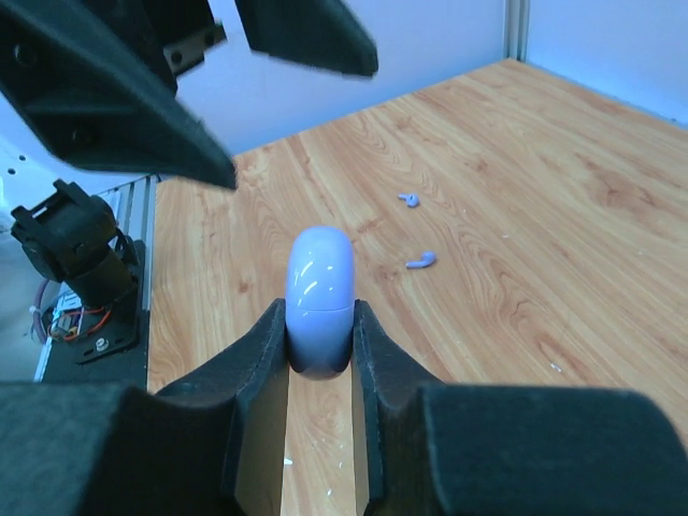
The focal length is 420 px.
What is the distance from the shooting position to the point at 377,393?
0.071m

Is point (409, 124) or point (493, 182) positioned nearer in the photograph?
point (493, 182)

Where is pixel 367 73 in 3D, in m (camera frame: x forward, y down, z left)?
(0.167, -0.073, -0.011)

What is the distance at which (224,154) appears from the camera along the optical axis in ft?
0.413

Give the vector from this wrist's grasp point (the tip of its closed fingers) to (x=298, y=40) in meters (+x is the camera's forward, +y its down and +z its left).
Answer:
(0.029, -0.111, 0.012)

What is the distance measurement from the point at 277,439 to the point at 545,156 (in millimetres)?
558

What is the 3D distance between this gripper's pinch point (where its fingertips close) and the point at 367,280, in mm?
312

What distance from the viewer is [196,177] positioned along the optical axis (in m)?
0.138

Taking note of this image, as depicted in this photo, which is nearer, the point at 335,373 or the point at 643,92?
the point at 335,373

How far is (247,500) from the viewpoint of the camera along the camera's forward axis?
75 mm

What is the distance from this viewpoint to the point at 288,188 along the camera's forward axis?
0.631 metres

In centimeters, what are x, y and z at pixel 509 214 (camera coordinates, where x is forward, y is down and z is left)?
(48.6, -4.7, -19.6)

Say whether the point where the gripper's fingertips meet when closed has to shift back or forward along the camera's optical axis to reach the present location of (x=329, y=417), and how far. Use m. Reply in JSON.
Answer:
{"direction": "forward", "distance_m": 0.203}

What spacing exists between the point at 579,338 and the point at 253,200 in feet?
1.504

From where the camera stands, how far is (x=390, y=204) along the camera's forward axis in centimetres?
54.8

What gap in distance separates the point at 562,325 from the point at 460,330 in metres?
0.088

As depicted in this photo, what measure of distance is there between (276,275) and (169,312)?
13.3cm

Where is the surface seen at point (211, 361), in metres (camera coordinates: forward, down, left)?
(0.091, 0.023, 0.028)

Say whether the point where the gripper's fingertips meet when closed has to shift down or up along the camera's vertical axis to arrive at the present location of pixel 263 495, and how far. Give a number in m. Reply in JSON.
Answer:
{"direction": "down", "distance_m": 0.032}

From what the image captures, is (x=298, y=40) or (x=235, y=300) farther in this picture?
(x=235, y=300)

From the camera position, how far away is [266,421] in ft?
0.300

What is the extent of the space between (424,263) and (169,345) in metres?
0.289

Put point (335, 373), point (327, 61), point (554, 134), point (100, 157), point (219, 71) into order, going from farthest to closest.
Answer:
1. point (219, 71)
2. point (554, 134)
3. point (327, 61)
4. point (100, 157)
5. point (335, 373)

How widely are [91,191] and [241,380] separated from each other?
31.81 inches

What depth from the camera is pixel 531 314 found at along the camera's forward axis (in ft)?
1.255

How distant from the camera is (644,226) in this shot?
429 mm

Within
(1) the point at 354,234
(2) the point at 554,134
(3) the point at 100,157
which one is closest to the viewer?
(3) the point at 100,157
